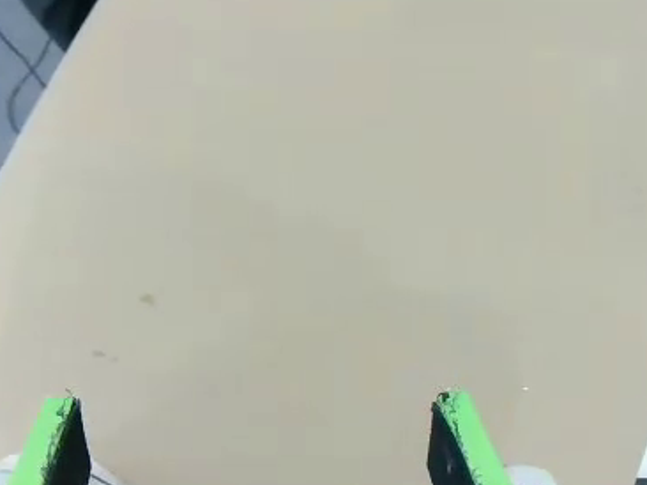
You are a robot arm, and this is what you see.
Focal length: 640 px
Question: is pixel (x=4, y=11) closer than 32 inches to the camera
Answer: no

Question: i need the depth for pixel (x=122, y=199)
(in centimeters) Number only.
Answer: 51.4

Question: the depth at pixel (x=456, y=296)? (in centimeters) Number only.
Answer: 48.4

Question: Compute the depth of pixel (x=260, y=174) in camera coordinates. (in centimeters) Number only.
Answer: 51.4

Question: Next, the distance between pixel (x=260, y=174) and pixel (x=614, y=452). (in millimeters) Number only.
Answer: 362

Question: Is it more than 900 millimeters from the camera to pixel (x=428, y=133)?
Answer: no

